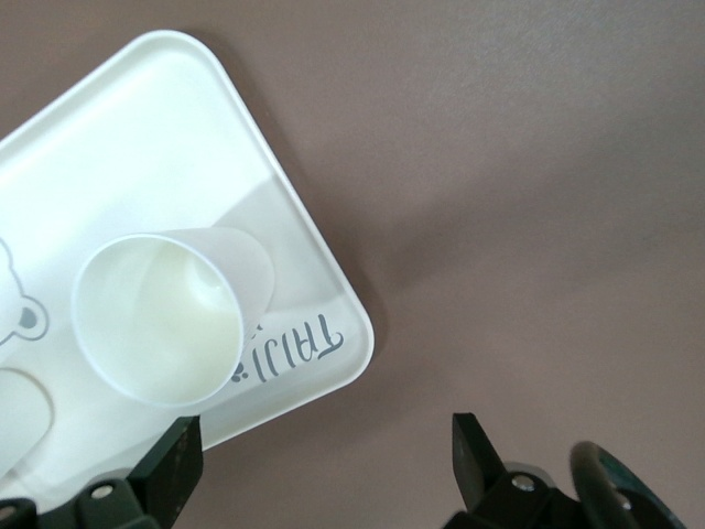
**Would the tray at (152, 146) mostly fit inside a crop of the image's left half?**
Yes

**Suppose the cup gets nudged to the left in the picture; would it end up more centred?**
No

